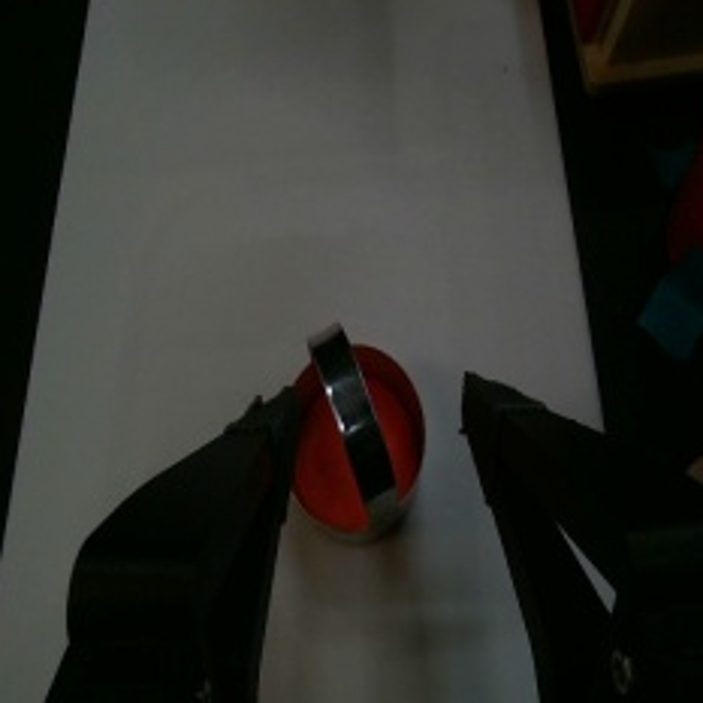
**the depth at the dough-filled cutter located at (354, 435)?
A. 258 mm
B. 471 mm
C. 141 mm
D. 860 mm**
C

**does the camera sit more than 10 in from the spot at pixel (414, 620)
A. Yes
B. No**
B

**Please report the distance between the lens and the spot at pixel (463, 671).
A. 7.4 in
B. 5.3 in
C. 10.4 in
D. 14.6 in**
A

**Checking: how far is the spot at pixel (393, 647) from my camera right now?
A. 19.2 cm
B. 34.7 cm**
A

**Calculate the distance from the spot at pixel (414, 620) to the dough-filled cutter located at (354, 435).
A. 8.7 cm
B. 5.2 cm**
A

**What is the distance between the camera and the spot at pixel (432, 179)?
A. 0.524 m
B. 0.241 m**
B

